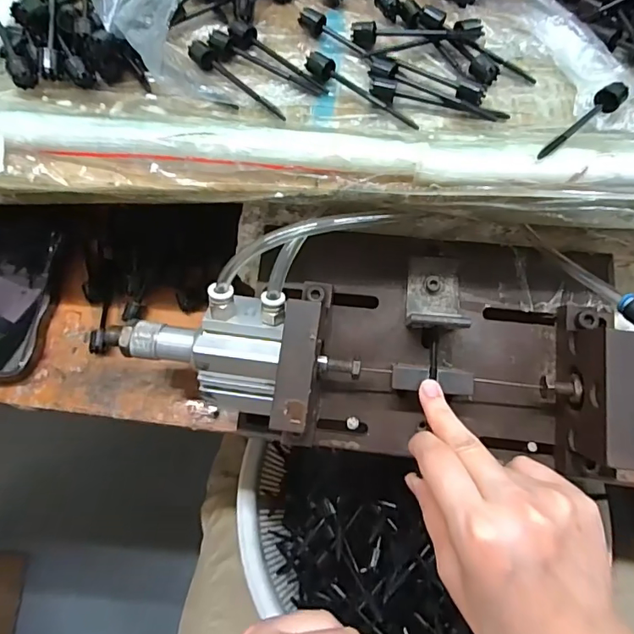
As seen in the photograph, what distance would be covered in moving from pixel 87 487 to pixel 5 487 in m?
0.17

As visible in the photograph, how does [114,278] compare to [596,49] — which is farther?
[114,278]

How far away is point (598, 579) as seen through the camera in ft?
0.72

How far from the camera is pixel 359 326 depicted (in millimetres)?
339

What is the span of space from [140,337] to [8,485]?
114.5 cm

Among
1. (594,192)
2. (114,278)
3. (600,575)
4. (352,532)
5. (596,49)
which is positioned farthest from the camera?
(352,532)

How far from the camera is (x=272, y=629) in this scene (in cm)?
25.6

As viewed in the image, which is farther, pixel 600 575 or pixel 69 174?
pixel 69 174

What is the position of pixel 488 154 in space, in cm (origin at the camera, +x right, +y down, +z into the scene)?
(9.6, -9.2, 24.9)

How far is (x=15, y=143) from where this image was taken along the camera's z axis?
0.930 ft

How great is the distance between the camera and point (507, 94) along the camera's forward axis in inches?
11.19

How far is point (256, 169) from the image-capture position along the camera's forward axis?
265mm

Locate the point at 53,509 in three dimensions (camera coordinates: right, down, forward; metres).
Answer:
(-0.620, 0.438, 1.270)

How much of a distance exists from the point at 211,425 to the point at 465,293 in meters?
0.20

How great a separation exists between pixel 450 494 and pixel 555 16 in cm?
29.8

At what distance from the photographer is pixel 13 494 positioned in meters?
1.23

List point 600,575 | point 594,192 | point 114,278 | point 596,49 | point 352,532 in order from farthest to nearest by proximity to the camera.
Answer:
point 352,532
point 114,278
point 596,49
point 594,192
point 600,575

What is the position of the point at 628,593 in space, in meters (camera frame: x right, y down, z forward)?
(0.305, 0.261, 0.497)

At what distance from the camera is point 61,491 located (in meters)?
1.28

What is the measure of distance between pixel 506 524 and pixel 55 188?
294mm

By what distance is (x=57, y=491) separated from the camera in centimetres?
127.6

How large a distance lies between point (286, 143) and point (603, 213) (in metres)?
0.18

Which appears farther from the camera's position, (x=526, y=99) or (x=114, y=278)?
(x=114, y=278)
